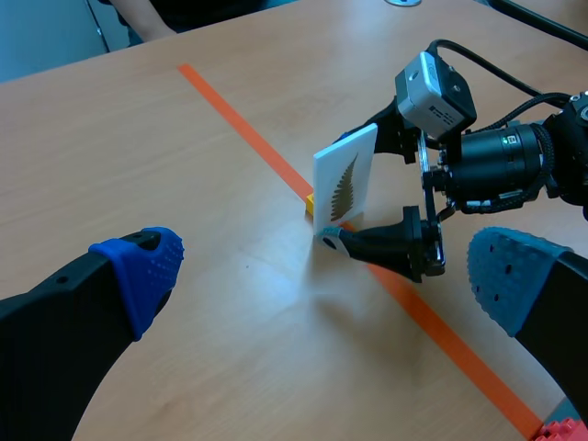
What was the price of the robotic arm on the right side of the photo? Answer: The photo cannot show this.
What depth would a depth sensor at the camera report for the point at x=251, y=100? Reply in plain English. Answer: 48.5 cm from the camera.
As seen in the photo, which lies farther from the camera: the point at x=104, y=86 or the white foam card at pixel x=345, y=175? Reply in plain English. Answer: It would be the point at x=104, y=86.
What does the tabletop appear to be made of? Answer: Wood or wood-effect laminate.
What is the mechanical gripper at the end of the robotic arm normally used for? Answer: Grasping and moving objects.
